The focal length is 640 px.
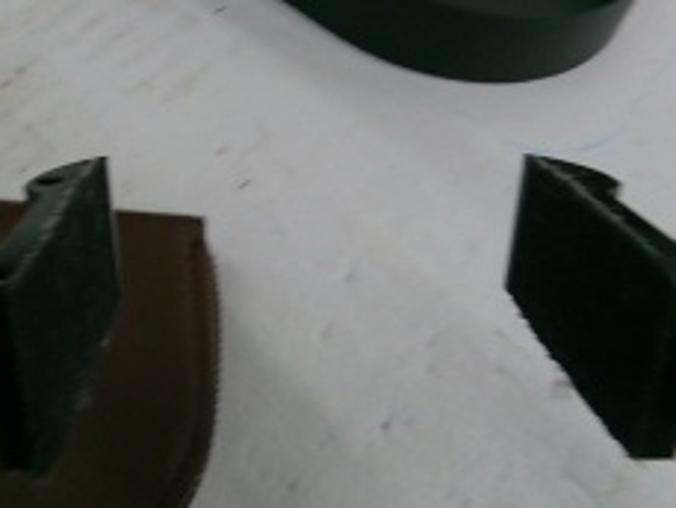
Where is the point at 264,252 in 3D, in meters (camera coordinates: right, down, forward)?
(-0.022, -0.001, 0.183)

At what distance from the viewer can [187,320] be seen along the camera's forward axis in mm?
158

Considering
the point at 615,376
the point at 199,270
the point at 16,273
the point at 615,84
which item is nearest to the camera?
the point at 16,273

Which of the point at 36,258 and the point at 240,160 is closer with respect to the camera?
the point at 36,258

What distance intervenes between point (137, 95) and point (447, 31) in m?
0.106

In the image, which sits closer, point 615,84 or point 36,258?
point 36,258

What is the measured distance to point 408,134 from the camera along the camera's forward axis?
0.217m

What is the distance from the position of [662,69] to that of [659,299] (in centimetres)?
21.0

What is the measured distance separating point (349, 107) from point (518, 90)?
64 mm

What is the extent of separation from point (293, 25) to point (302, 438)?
152mm

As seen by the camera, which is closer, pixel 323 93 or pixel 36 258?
pixel 36 258

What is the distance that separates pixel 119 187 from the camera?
0.185 meters

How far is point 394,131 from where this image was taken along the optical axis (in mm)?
217

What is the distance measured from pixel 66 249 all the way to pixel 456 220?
0.452 ft

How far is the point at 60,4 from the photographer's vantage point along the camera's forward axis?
0.722 ft

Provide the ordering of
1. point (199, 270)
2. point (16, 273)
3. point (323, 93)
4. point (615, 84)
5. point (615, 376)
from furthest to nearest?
point (615, 84) → point (323, 93) → point (199, 270) → point (615, 376) → point (16, 273)

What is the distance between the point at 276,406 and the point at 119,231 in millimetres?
61

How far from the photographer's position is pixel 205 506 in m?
0.145

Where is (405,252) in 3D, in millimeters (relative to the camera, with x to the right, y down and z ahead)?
(19, -1, 193)

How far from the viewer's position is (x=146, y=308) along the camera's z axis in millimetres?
157

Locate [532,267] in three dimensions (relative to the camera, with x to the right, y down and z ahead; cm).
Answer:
(3.3, 0.2, 11.4)

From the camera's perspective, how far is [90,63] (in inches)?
8.17

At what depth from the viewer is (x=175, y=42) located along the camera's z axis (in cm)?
22.0
